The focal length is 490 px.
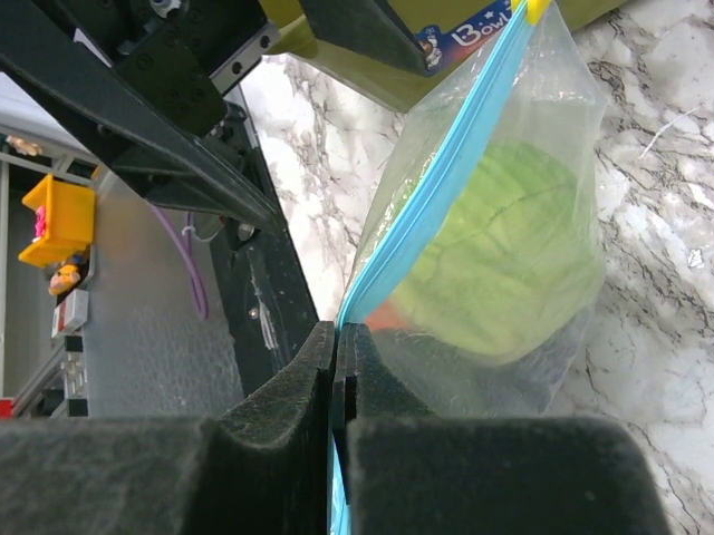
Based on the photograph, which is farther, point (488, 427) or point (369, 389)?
point (369, 389)

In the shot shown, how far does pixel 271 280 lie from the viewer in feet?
1.70

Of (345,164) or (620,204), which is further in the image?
(345,164)

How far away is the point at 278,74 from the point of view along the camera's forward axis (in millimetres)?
586

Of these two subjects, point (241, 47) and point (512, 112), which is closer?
point (512, 112)

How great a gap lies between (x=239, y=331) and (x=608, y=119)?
407 mm

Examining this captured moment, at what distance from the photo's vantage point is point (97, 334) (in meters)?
0.80

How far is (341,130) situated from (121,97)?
33.9cm

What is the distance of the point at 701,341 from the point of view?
260 millimetres

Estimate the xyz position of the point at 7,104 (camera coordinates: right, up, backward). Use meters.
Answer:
(-0.329, 0.154, -0.456)

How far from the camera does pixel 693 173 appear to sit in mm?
278

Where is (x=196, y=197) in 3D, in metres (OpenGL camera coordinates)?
(-0.068, 0.030, -0.208)

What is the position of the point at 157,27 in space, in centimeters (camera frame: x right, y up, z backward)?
(-8.2, 9.9, -20.0)

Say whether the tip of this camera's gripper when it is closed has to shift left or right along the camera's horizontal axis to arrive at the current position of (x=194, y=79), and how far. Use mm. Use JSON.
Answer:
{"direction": "left", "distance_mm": 68}

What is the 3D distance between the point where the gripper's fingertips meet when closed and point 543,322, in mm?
91

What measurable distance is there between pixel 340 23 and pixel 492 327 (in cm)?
15.0

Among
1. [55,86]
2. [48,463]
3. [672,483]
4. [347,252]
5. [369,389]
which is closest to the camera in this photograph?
[48,463]

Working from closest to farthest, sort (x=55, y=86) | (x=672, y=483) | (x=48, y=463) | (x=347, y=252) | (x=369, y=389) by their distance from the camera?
1. (x=48, y=463)
2. (x=369, y=389)
3. (x=55, y=86)
4. (x=672, y=483)
5. (x=347, y=252)

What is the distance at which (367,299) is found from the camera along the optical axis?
0.14 m

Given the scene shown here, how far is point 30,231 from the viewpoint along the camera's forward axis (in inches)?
100.56

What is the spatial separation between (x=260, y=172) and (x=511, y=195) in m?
0.44

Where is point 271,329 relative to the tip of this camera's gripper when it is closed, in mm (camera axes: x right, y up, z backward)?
(-84, -45, -352)

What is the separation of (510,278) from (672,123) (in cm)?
19.7

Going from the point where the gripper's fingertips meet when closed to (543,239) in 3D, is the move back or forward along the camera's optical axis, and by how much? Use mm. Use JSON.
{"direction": "forward", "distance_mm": 31}

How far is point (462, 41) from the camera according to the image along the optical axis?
309mm

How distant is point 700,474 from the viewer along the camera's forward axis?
250 mm

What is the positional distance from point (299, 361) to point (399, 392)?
0.093ft
